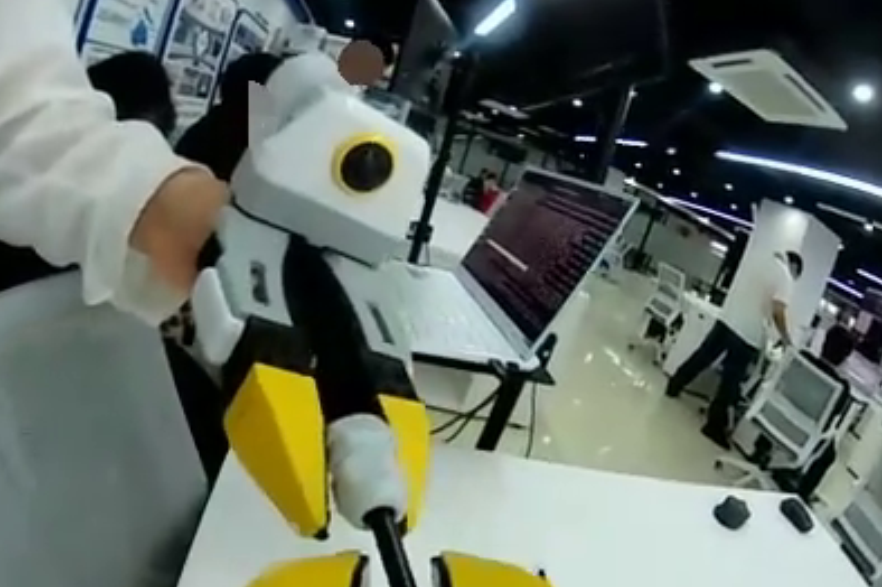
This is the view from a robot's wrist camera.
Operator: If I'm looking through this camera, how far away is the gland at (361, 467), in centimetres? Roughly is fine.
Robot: 12
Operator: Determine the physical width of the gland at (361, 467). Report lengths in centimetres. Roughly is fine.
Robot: 2
